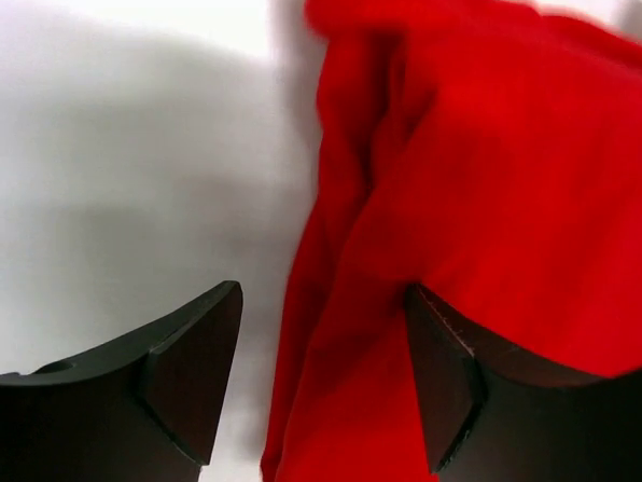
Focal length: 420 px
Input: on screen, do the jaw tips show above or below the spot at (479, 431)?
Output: above
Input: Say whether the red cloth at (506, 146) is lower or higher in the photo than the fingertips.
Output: higher
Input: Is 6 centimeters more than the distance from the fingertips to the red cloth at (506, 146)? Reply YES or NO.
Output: NO
